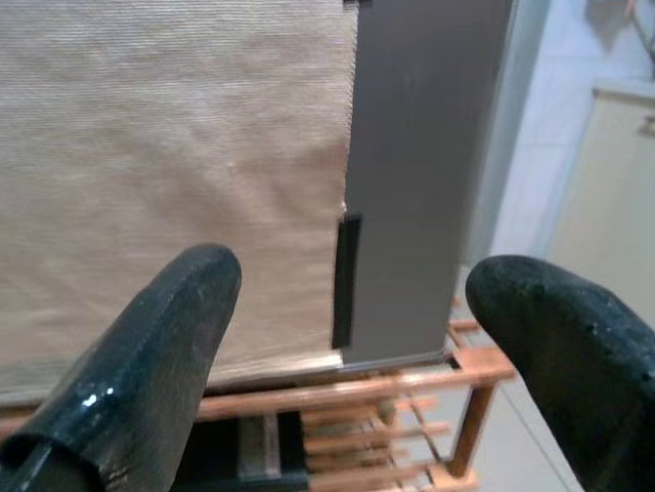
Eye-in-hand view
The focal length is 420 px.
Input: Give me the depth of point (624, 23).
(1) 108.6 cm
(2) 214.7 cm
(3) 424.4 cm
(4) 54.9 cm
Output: 1
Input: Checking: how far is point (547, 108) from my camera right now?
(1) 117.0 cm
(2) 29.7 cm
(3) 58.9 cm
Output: 1
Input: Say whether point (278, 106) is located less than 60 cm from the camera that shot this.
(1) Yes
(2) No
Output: 1
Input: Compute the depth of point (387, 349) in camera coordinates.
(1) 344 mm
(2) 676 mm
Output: 1
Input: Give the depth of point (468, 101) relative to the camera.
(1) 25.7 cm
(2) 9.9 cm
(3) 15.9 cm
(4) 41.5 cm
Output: 1
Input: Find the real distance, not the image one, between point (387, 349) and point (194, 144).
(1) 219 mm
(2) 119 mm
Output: 1
